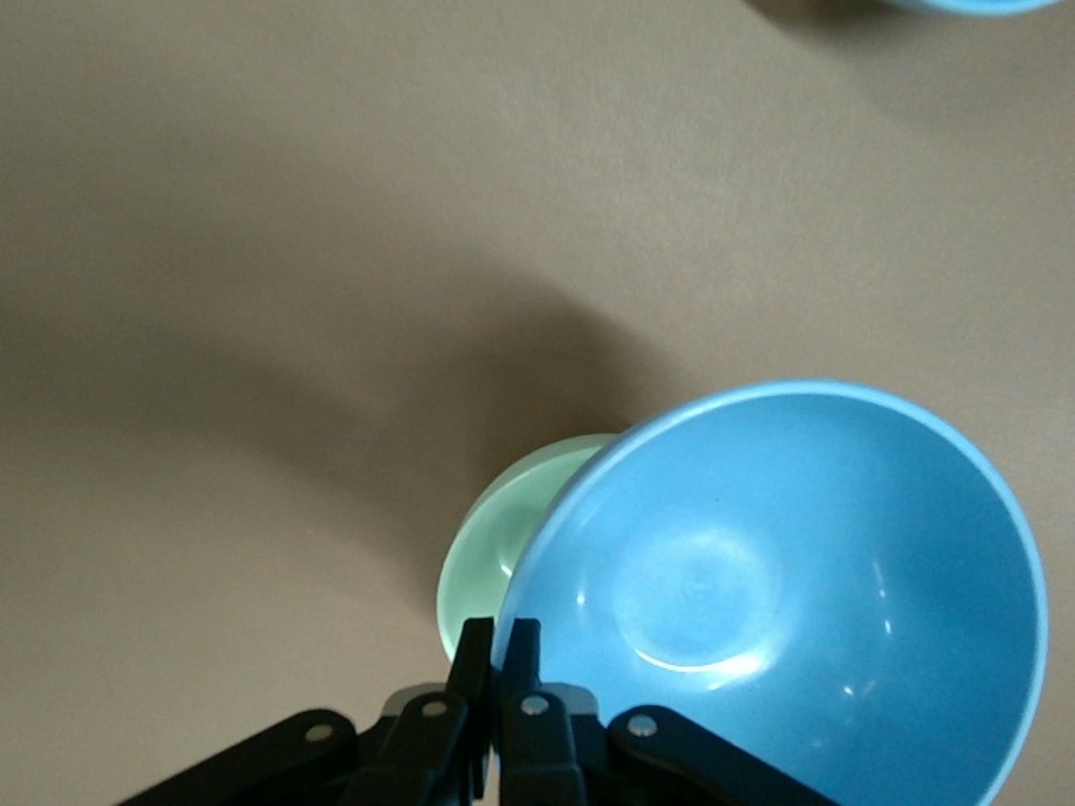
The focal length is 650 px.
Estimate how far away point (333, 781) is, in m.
0.106
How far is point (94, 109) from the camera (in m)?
0.225
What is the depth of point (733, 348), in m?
0.284
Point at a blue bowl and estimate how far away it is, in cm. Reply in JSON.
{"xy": [793, 563], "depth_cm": 17.8}
